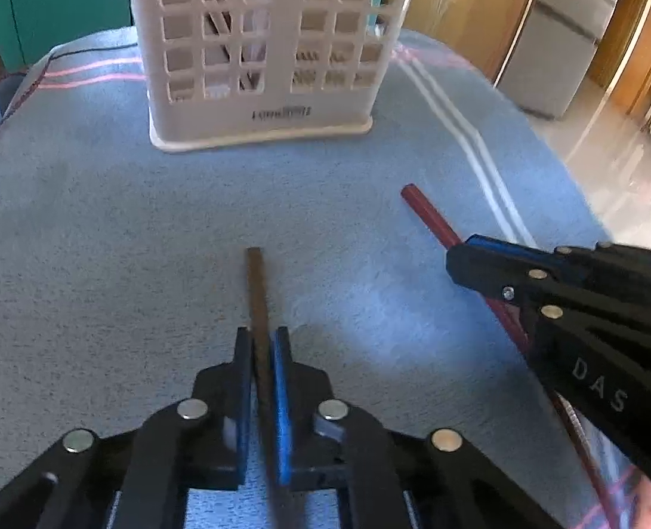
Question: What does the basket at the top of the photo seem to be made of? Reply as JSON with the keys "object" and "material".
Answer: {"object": "basket", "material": "plastic"}

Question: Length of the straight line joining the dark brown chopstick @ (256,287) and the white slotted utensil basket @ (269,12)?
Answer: Somewhere around 12.1 centimeters.

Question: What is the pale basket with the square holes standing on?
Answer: A blue cloth

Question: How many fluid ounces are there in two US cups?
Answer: 16 fluid ounces

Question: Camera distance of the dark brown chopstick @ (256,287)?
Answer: Approximately 14.1 centimeters.

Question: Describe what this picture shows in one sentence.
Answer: A black gripper holds a thin brown stick over a cloth-covered surface, with a second black gripper and a reddish stick on the right and a pale slotted basket at the back.

